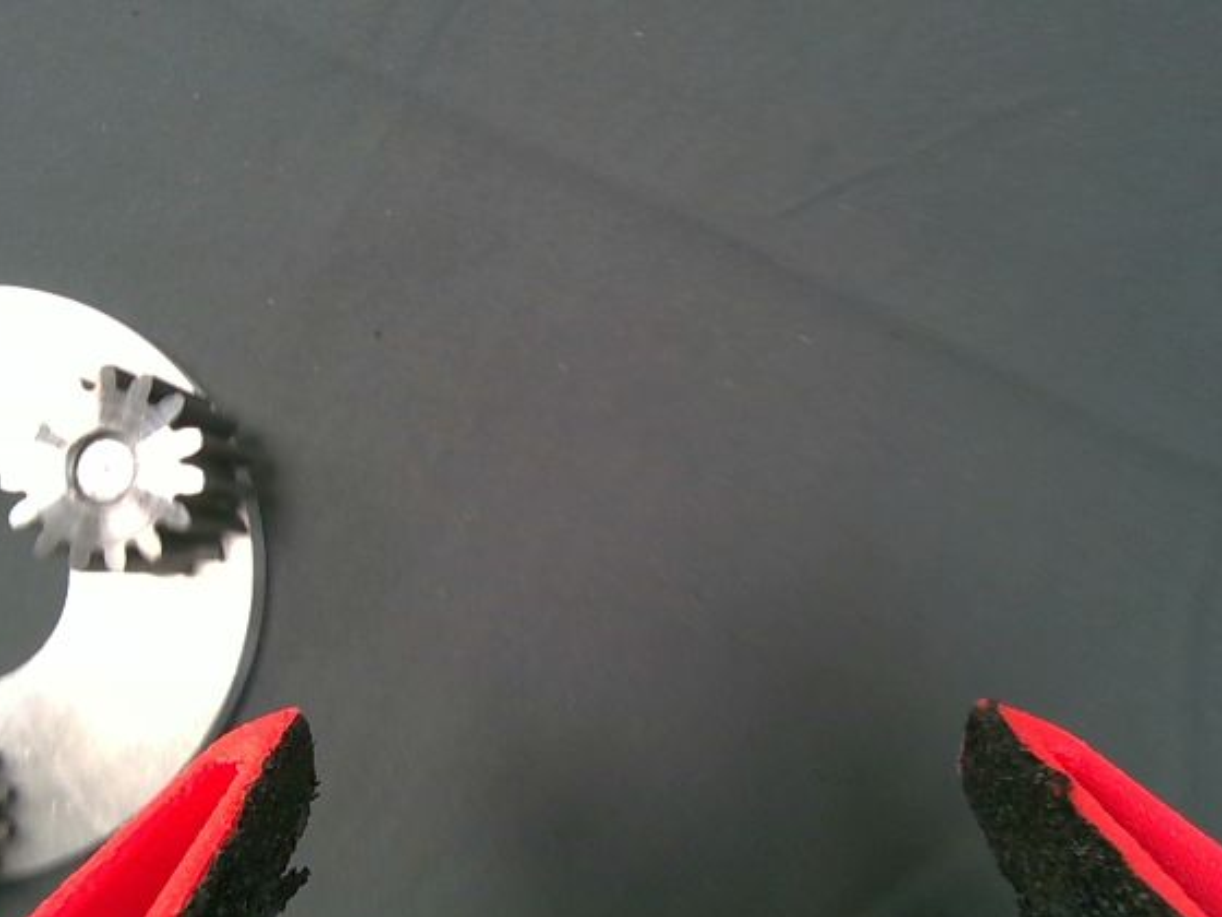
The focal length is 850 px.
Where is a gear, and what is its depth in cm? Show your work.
Pixel: (138, 468)
Opposite edges: (124, 372), (124, 568)
Apparent size = 568 - 372 = 196 px
True size ~ 4.0 cm
Distance = focal length * true size / apparent size = 850 * 4.0 / 196 = 17.3 cm
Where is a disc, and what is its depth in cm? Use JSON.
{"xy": [138, 671], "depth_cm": 18.5}
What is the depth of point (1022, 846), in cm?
8.5
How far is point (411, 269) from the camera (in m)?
0.197
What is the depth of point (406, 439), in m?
0.195
